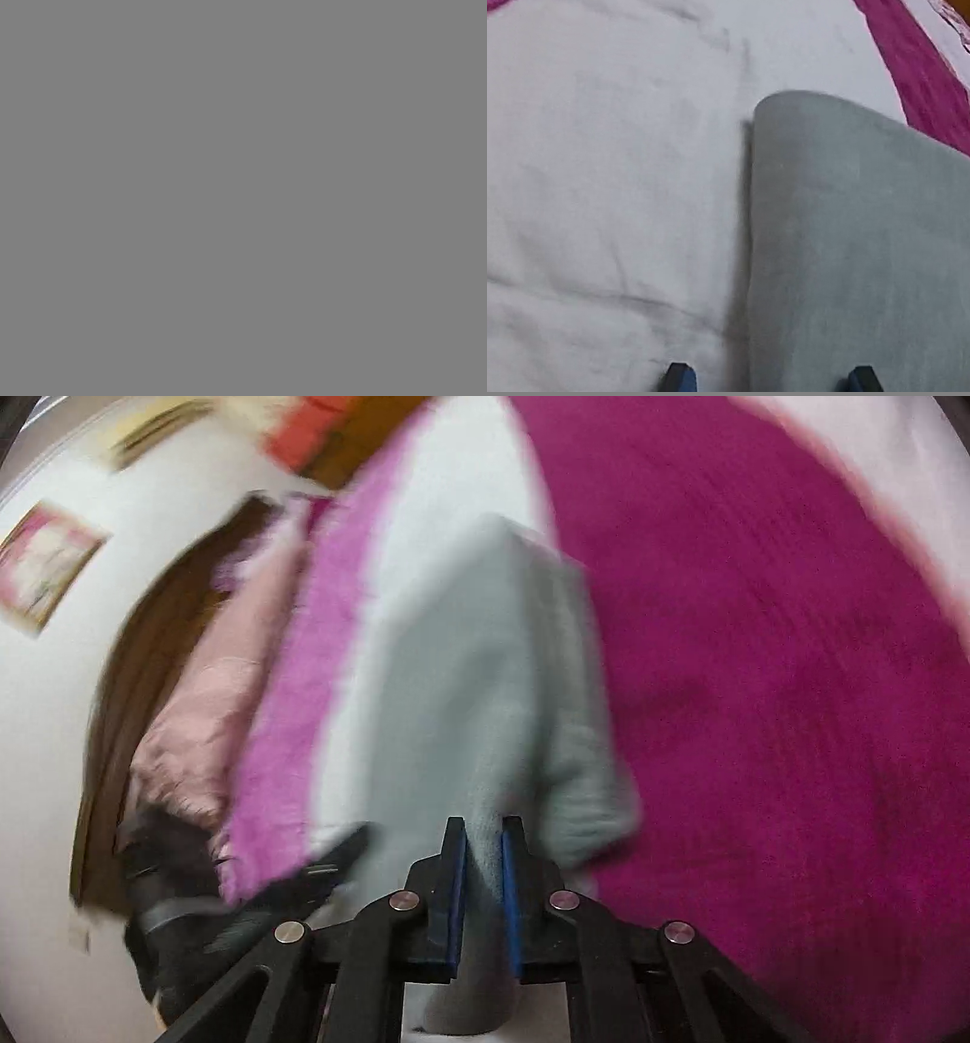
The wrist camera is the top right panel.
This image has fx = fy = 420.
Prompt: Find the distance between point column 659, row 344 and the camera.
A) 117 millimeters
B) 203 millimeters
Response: A) 117 millimeters

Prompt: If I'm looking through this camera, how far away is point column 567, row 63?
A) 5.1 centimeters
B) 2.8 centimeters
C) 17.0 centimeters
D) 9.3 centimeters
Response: C) 17.0 centimeters

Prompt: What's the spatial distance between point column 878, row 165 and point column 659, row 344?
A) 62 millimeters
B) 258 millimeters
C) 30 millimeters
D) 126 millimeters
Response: D) 126 millimeters

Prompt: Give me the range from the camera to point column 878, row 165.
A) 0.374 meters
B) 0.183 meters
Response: B) 0.183 meters

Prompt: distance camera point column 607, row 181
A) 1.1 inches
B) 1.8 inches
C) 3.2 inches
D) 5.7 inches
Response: D) 5.7 inches

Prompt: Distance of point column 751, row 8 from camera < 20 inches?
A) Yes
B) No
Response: A) Yes

